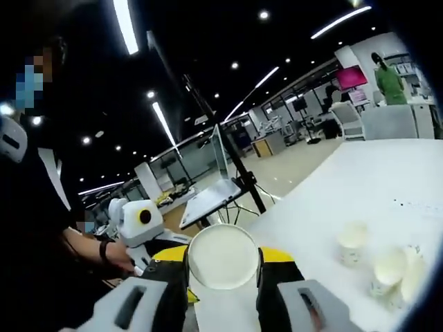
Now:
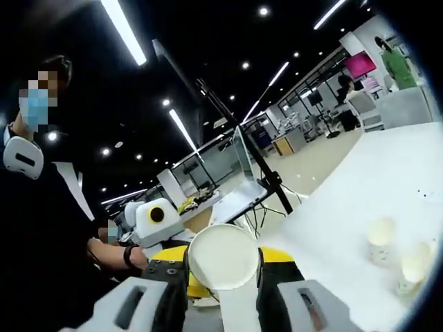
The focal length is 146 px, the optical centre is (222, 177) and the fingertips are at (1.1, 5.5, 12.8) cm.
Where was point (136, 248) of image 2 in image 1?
[113, 244]
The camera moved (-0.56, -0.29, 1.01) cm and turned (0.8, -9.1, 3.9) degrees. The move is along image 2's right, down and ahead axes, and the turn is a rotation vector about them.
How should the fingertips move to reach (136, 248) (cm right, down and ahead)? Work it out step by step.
In image 1: (113, 244)
Lens distortion: too large to triangulate
Depth by eye: about 24.2 cm
Right of the camera: about -18.1 cm
Down from the camera: about 15.1 cm
From the fingertips = (right, down, depth) - fingertips = (-18.1, 15.1, 24.2) - (1.1, 5.5, 12.8) = (-19.2, 9.6, 11.4) cm
Between the fingers? no
